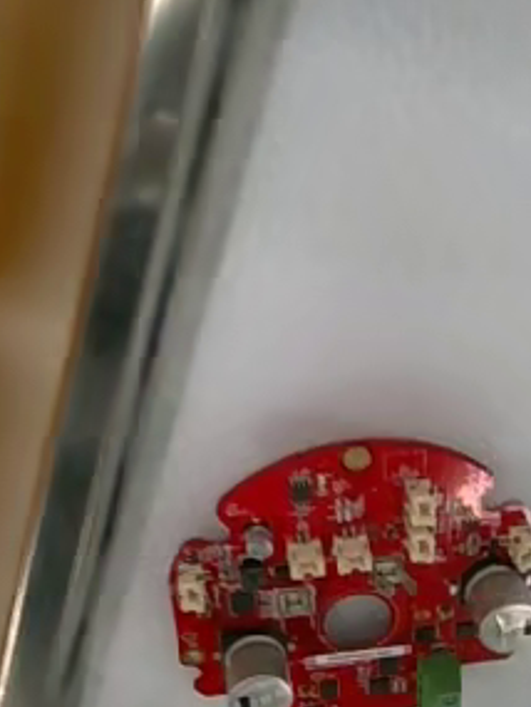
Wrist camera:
> what is distance of the metal tray at <115, 460> to the camera
22.4 centimeters.
> Is the gap between the camera and pixel <207, 341> smaller than 50 centimeters?
Yes.
> How far is pixel <442, 370> away from the metal tray at <115, 460>?
8.0 centimeters.
> How much distance separates the camera from pixel <395, 492>?
22.6 centimeters.
> Estimate the camera's range to the round red circuit board at <353, 586>.
23.8 centimeters.
> Please report the distance between the lens and pixel <509, 97>.
21.7 centimeters.
> does pixel <147, 480> exceed 30 centimeters in distance from the camera
No.
